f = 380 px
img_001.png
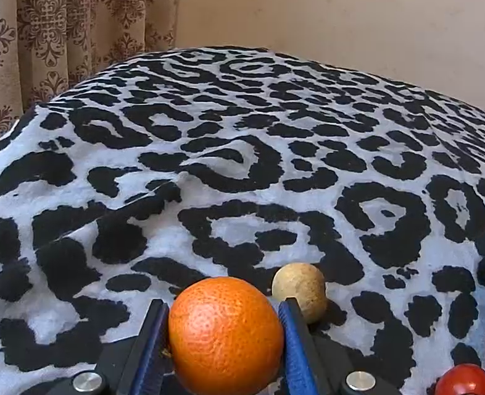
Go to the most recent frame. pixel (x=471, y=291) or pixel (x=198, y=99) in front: pixel (x=471, y=291)
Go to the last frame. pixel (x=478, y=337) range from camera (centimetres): 16.9
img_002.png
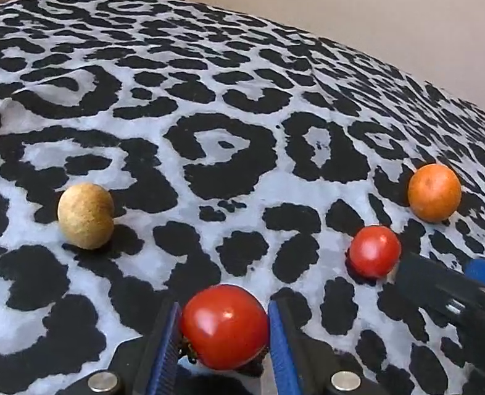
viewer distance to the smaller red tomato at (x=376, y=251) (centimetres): 18.3
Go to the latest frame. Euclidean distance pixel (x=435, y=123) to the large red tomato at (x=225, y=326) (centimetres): 39.2
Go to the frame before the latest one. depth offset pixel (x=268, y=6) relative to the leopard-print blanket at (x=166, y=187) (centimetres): 88.0
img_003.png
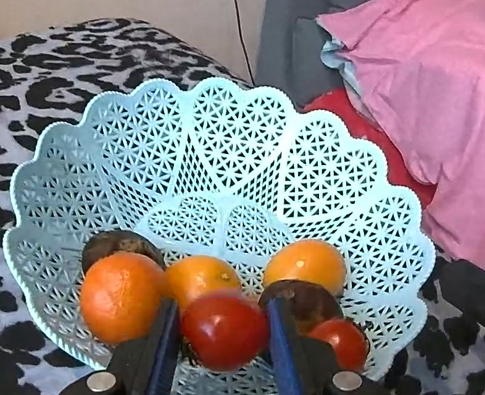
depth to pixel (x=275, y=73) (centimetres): 137.8
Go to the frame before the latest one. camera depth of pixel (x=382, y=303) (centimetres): 18.0
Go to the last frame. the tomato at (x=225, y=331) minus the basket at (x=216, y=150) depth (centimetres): -15.4
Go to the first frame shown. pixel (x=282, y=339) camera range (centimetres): 10.7
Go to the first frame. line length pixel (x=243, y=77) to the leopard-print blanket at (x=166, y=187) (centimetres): 24.3
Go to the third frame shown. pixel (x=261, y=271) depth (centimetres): 21.6
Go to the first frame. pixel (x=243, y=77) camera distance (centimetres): 41.2
